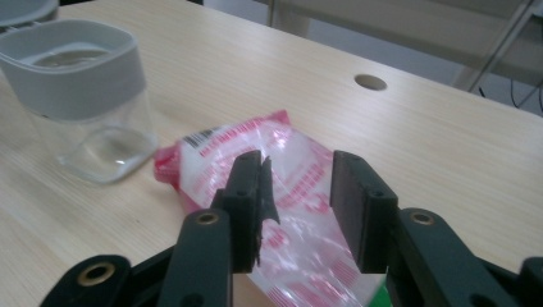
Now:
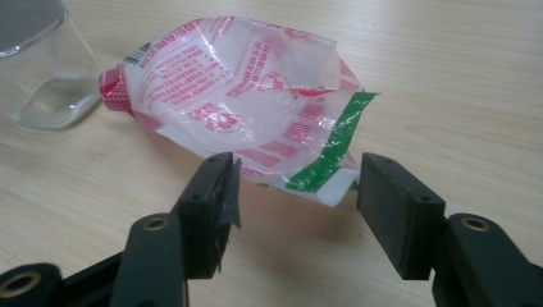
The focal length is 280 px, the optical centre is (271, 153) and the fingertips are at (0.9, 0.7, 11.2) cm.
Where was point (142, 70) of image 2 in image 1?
[202, 159]
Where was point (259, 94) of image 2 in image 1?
[306, 212]
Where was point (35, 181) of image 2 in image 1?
[68, 236]
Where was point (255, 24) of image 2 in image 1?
[314, 147]
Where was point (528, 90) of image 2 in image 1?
out of view
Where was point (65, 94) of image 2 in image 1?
[116, 146]
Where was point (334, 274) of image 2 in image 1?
out of view
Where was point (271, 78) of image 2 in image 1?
[319, 198]
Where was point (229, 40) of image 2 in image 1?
[287, 150]
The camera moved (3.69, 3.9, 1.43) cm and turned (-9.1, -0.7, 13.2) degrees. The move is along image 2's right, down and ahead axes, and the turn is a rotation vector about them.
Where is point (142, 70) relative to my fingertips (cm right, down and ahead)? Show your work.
Same point in image 1: (202, 159)
Lens distortion: small
Without the rotation = (202, 159) rotated by (9.1, 0.7, -13.2) degrees = (203, 130)
Parallax in x = 203 - 142 = 61 px
Pixels from centre = 203 - 271 = -68 px
Depth = (focal length * move right - pixels from centre * move ahead) / parallax = (280 * 3.69 - (-68) * 1.43) / 61 = (1033.2 - (-97.24)) / 61 = 1130.44 / 61 = 18.5 cm
Right of the camera = (x - centre x) * depth / focal length = (142 - 271) * 18.5 / 280 = -8.5 cm
Down from the camera = (y - centre y) * depth / focal length = (70 - 153) * 18.5 / 280 = -5.5 cm
From the fingertips = (right, down, depth) - fingertips = (-8.5, -5.5, 18.5) - (0.9, 0.7, 11.2) = (-9.4, -6.2, 7.3) cm
Between the fingers? no
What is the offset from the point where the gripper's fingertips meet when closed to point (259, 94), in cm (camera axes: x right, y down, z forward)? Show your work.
Same point in image 1: (306, 212)
Lens distortion: small
Without the rotation = (306, 212) rotated by (9.1, 0.7, -13.2) degrees = (316, 157)
Parallax in y = 157 - 94 = 63 px
Pixels from centre = 157 - 153 = 4 px
Depth = (focal length * move down - pixels from centre * move ahead) / parallax = (280 * 3.9 - 4 * 1.43) / 63 = (1092 - 5.72) / 63 = 1086.28 / 63 = 17.2 cm
Right of the camera = (x - centre x) * depth / focal length = (259 - 271) * 17.2 / 280 = -0.7 cm
Down from the camera = (y - centre y) * depth / focal length = (94 - 153) * 17.2 / 280 = -3.6 cm
From the fingertips = (right, down, depth) - fingertips = (-0.7, -3.6, 17.2) - (0.9, 0.7, 11.2) = (-1.6, -4.3, 6.0) cm
Between the fingers? no
